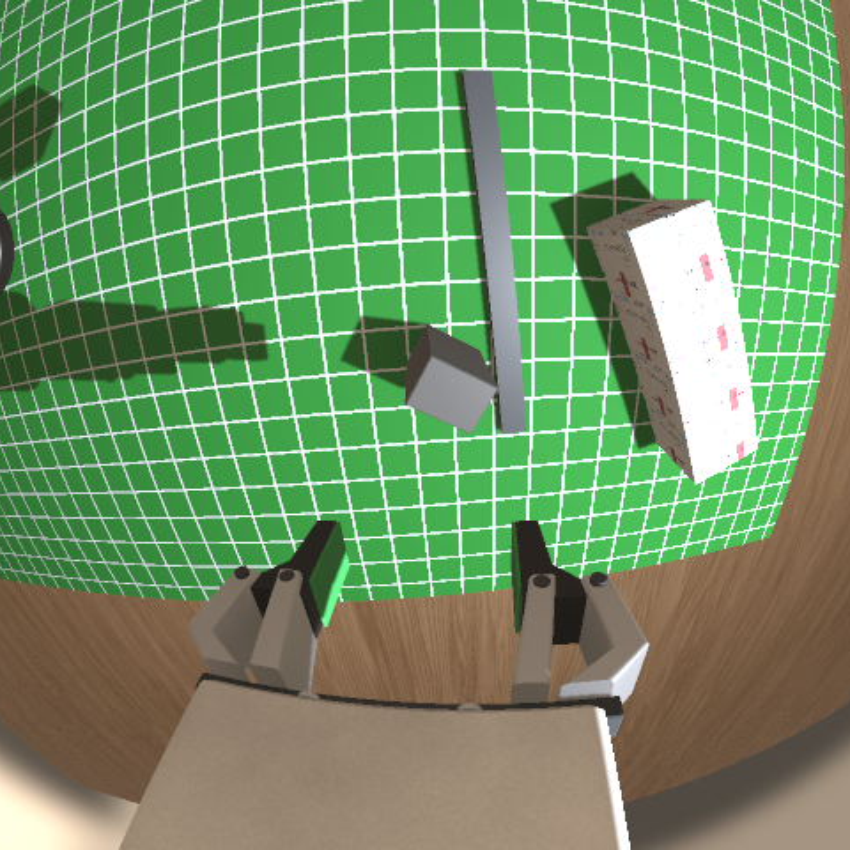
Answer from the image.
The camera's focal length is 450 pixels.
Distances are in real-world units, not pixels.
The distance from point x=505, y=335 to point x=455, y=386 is 85mm.
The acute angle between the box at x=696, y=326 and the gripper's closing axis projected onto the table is 67 deg.
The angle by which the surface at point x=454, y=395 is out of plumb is 90 deg.
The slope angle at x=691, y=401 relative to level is 0 deg.
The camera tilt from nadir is 26 deg.
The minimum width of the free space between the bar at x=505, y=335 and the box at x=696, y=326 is 59mm.
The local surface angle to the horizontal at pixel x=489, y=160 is 0 deg.
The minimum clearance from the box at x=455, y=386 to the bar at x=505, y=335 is 10mm.
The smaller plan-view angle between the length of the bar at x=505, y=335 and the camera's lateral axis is 81 deg.
